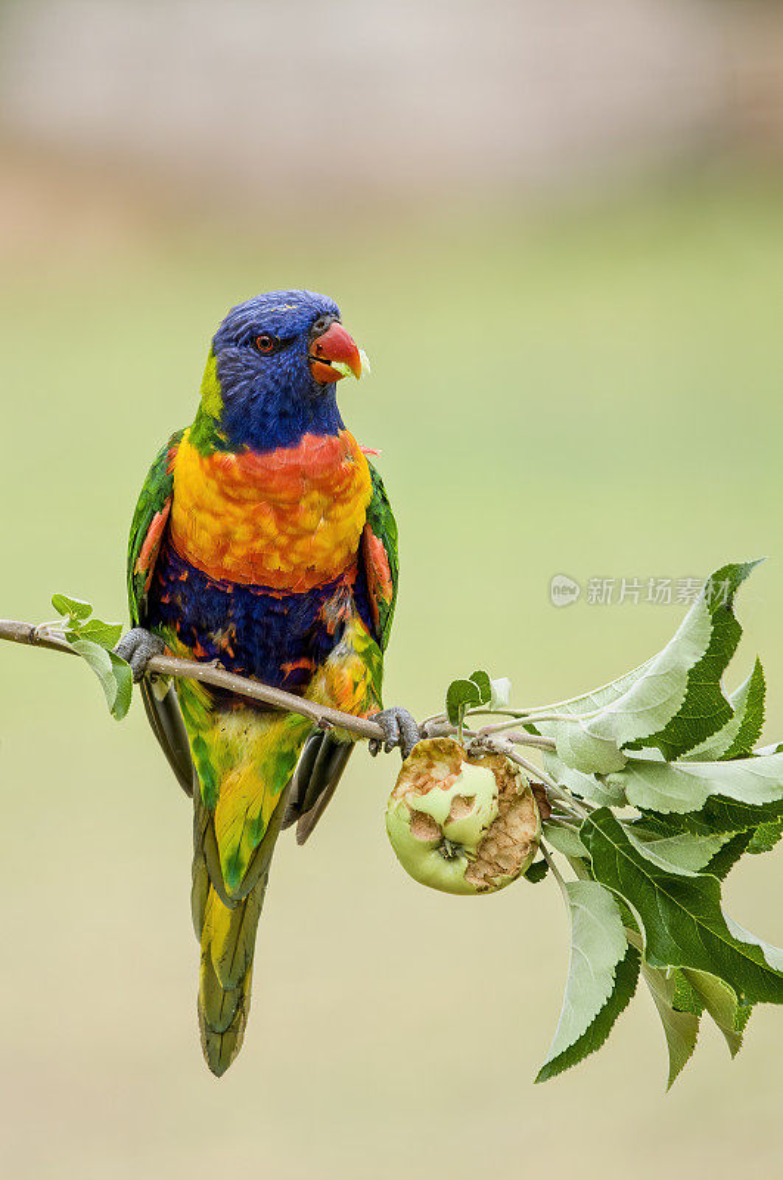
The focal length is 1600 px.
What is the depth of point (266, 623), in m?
0.63
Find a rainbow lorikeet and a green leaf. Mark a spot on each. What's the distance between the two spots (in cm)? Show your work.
Rainbow lorikeet: at (260, 609), depth ≈ 62.8 cm
Green leaf: at (661, 689), depth ≈ 46.1 cm
Offset across the image ≈ 13.1 cm
Depth offset = 62.8 − 46.1 = 16.7 cm
Straight-line distance = √(offset across the image² + depth offset²) = √(13.1² + 16.7²) = 21.2 cm
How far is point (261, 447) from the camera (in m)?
0.59
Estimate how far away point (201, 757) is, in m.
0.66
